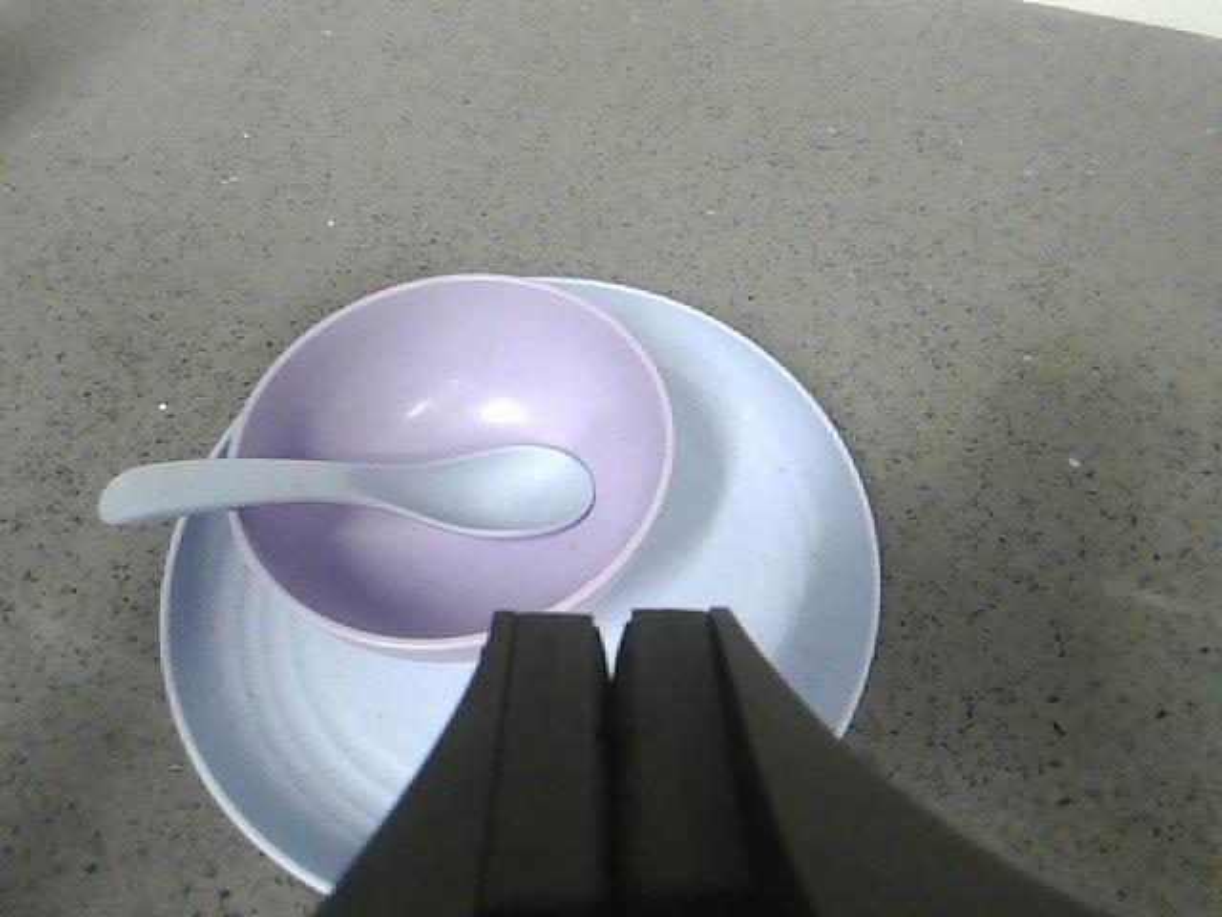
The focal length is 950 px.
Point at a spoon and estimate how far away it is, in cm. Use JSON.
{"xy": [510, 491], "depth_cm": 33.4}
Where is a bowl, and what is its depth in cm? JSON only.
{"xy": [440, 367], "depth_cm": 34.0}
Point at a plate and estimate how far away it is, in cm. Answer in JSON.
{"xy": [308, 730], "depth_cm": 28.6}
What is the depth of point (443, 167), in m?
0.448
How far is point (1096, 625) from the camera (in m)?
0.314
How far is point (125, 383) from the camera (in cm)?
37.7
